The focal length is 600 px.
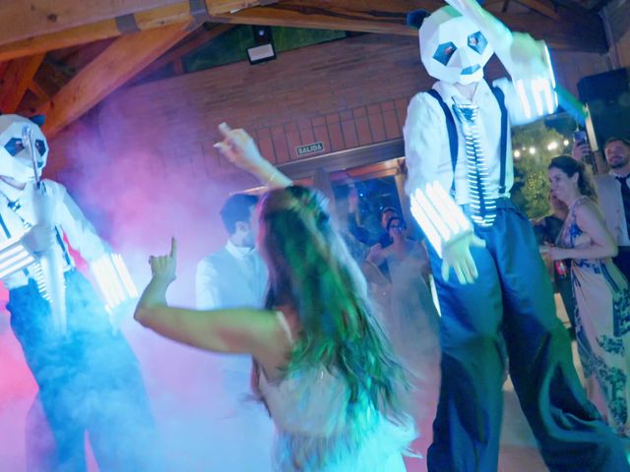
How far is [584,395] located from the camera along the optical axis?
178 centimetres

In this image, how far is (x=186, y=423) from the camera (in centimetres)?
344

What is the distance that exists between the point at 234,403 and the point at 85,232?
4.05 ft

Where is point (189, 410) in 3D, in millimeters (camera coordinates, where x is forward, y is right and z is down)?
(3676, -764, 1063)

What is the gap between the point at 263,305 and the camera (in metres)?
1.57

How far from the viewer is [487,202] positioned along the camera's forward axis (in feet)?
6.03

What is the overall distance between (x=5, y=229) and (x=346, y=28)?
8.11 ft

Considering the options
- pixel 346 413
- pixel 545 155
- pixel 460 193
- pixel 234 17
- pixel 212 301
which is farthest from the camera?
pixel 545 155

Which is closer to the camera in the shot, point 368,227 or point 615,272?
point 615,272

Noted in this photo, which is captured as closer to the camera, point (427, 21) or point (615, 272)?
point (427, 21)

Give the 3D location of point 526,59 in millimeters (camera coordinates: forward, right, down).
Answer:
(1760, 615, -515)

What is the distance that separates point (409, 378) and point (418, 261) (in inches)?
79.5

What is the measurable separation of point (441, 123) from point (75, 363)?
1.57 m

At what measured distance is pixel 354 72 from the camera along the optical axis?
14.2ft

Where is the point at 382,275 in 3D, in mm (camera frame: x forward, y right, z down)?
(3715, 415, 245)

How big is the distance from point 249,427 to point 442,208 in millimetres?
1449

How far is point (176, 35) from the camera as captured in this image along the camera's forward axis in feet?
10.4

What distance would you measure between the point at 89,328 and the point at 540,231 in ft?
8.11

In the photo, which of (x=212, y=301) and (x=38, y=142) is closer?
(x=38, y=142)

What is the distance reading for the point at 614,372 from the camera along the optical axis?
8.40ft

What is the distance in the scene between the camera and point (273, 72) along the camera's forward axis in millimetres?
4371

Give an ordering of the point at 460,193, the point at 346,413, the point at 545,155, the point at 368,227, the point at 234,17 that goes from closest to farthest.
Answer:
1. the point at 346,413
2. the point at 460,193
3. the point at 234,17
4. the point at 368,227
5. the point at 545,155

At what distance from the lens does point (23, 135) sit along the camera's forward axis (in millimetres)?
2217
